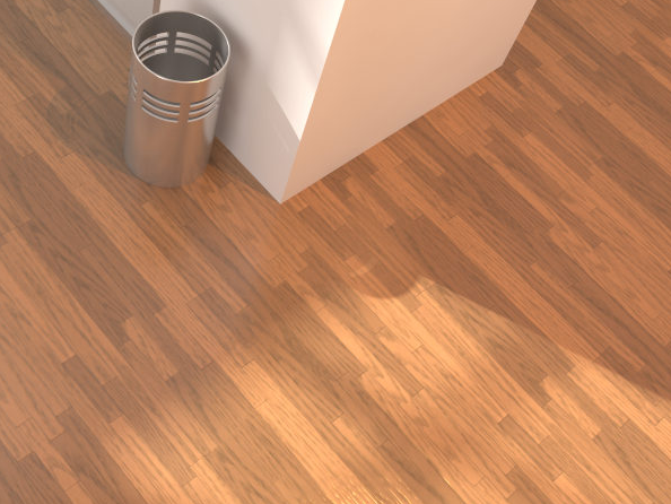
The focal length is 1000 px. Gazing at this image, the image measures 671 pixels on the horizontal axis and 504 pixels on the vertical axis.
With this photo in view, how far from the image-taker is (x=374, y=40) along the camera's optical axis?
2.48 m

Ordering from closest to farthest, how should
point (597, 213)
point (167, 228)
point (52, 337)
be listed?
1. point (52, 337)
2. point (167, 228)
3. point (597, 213)

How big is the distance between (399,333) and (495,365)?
10.8 inches

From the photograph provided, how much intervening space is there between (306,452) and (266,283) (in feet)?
1.59

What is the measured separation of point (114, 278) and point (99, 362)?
24cm

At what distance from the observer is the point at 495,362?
2749 millimetres

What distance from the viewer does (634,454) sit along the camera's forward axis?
8.85ft

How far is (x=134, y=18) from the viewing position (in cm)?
299

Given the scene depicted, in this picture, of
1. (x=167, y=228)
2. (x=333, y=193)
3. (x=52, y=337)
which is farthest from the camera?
(x=333, y=193)

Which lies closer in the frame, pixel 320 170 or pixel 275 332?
pixel 275 332

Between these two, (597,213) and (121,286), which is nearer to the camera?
(121,286)

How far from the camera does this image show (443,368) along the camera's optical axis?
106 inches

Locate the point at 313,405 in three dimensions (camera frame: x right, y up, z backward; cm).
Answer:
(-6, -39, -256)

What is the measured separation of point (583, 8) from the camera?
3614 mm

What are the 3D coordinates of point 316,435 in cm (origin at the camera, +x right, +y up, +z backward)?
(-5, -46, -252)

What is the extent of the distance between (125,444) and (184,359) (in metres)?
0.27

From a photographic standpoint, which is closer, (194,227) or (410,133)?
(194,227)

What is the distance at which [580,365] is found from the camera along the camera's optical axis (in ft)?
9.21

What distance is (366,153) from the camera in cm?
304

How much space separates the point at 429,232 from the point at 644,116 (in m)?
0.97

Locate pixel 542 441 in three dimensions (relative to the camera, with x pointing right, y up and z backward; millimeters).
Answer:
(539, -493, -2655)

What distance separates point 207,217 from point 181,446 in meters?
0.67

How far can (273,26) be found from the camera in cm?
245
